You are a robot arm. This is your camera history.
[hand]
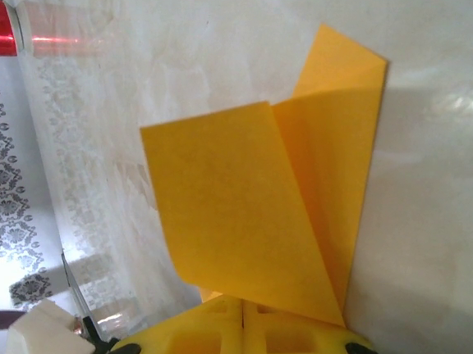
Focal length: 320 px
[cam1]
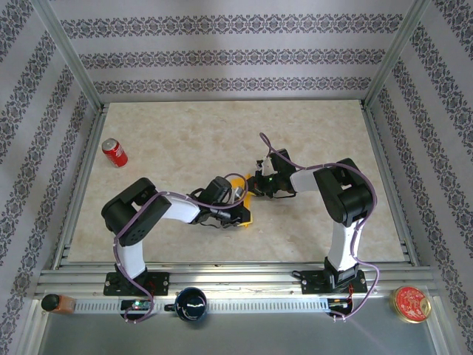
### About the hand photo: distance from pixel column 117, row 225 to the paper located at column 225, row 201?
The distance is about 17.3 centimetres.

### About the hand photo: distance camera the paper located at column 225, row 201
Approximately 6.6 centimetres.

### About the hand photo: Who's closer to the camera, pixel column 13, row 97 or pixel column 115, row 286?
Pixel column 115, row 286 is nearer the lens.

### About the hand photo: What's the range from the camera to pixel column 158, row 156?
6.7 centimetres.

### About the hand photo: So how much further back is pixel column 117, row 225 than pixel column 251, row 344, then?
I'd say 15.5 centimetres.

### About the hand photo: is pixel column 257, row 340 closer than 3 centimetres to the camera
nope

